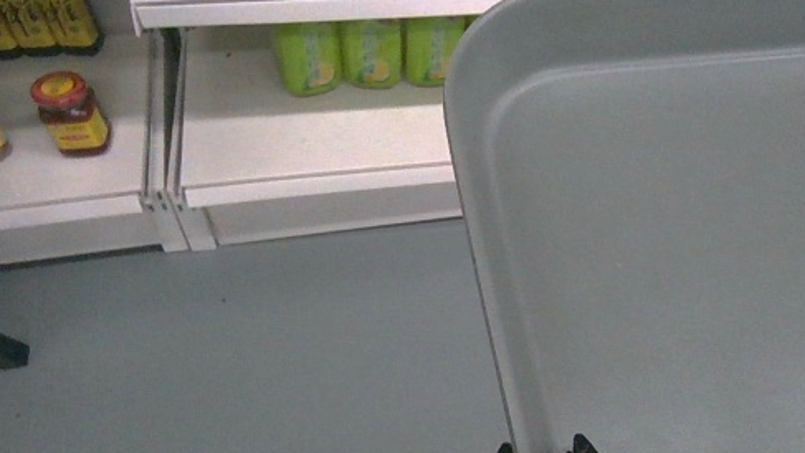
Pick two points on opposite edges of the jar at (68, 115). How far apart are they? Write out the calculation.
Real span ~ 7.4 cm
Opposite edges: (47, 126), (96, 102)
Apparent span = sqrt((96 - 47)**2 + (126 - 102)**2) = 55 px
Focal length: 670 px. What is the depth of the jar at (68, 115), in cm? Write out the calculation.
Distance from the camera = focal length * real span / apparent span = 670 * 7.4 / 55 = 90.1 cm
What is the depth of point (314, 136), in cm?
107.0
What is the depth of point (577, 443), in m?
0.086
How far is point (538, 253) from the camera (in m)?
0.122
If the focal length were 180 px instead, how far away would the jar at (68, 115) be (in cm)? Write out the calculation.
Distance from the camera = focal length * real span / apparent span = 180 * 7.4 / 55 = 24.2 cm
